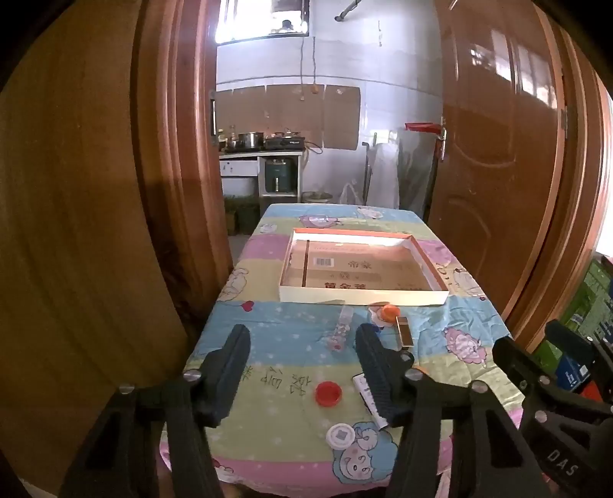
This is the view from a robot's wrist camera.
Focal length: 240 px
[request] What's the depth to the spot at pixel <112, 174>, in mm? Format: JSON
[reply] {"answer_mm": 151}
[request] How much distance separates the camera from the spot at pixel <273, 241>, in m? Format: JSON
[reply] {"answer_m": 0.568}
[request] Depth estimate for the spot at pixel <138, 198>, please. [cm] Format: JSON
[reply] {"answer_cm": 19.7}
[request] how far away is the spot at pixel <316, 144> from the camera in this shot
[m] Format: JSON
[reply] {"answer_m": 2.042}
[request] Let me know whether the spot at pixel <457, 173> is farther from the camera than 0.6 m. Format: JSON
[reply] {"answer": true}
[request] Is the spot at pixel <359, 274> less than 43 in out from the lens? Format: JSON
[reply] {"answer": true}
